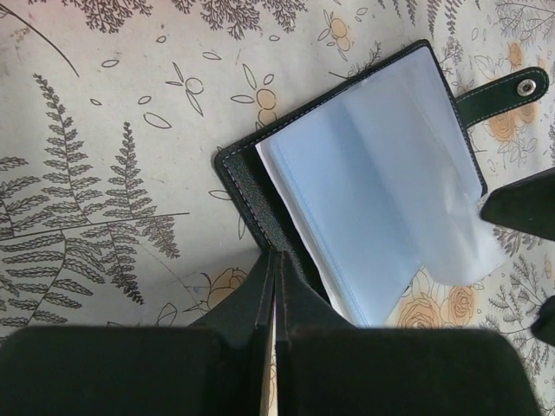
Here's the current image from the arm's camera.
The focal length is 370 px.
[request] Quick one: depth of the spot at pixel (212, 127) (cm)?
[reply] 14.4 centimetres from the camera.
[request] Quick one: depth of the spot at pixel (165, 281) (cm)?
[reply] 13.0 centimetres from the camera.
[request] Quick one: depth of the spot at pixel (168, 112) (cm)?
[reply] 13.5 centimetres from the camera.
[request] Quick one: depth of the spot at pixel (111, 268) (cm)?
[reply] 12.1 centimetres from the camera.
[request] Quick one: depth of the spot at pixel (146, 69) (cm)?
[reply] 13.2 centimetres from the camera.
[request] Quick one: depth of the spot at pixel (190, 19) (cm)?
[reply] 14.2 centimetres from the camera.
